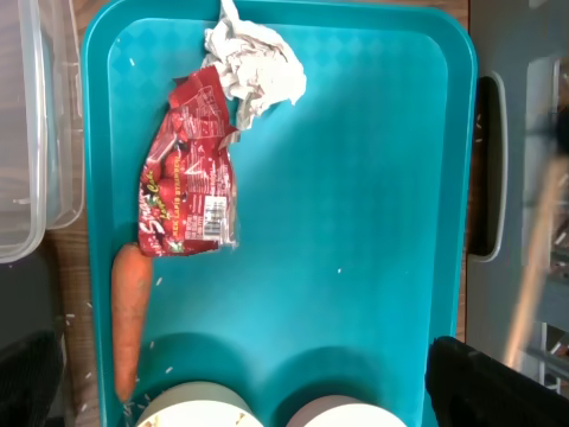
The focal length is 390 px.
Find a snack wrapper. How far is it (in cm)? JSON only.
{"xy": [187, 187], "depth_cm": 28.0}
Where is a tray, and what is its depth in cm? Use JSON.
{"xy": [295, 318], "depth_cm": 33.0}
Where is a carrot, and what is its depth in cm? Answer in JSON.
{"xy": [132, 265], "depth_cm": 27.7}
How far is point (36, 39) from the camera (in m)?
0.181
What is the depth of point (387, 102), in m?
0.315
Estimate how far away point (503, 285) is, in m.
0.314
